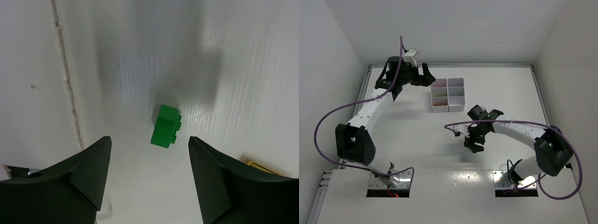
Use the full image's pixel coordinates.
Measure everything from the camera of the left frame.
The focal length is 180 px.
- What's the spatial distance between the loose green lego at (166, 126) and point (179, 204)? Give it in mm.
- That's roughly 140 mm.
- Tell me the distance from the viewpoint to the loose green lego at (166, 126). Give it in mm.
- 172 mm.
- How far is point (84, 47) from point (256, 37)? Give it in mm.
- About 161 mm.
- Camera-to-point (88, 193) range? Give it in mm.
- It's 96 mm away.
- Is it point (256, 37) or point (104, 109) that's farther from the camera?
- Point (104, 109) is the more distant one.
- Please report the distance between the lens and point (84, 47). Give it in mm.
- Depth: 186 mm.
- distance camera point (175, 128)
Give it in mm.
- Looks like 173 mm.
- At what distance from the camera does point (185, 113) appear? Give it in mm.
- 197 mm from the camera.
